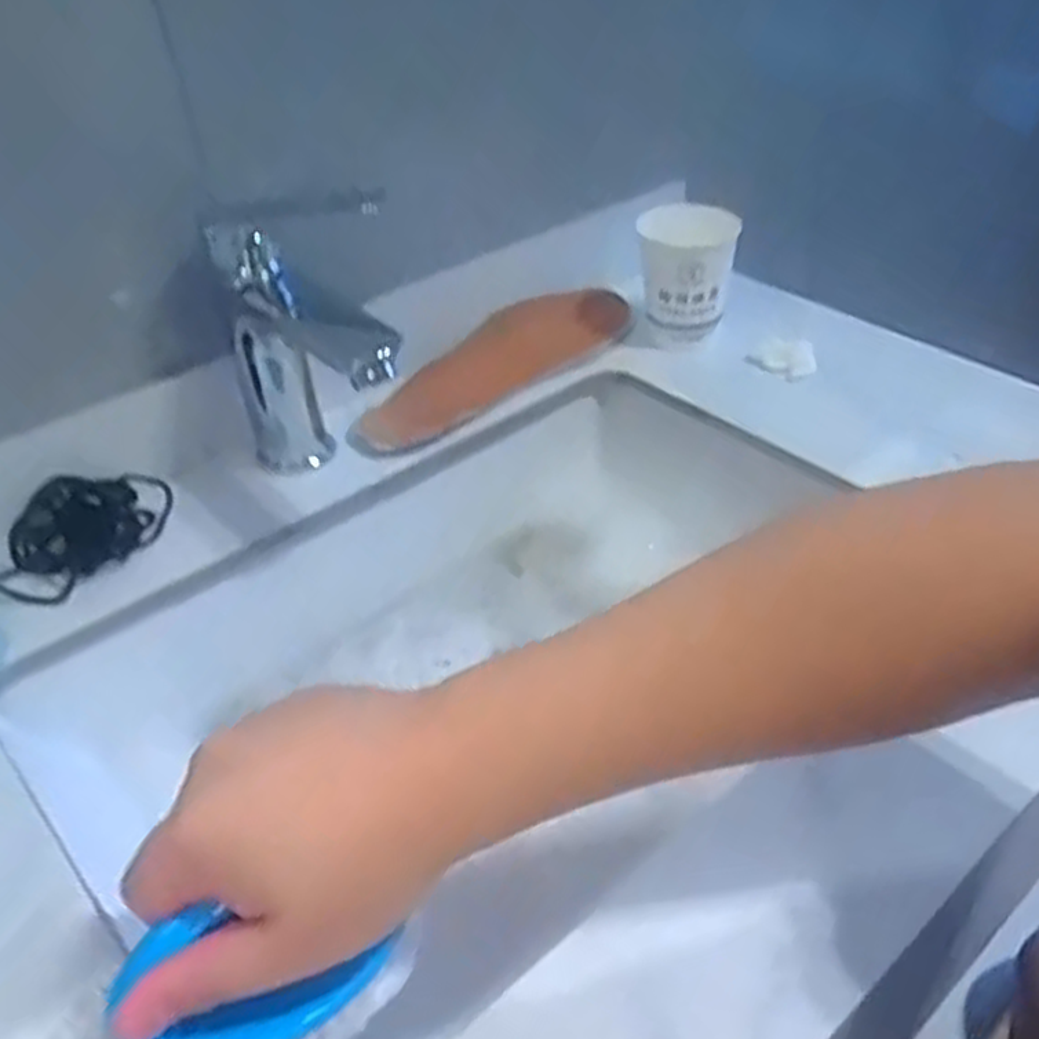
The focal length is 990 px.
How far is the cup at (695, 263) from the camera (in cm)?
72.2
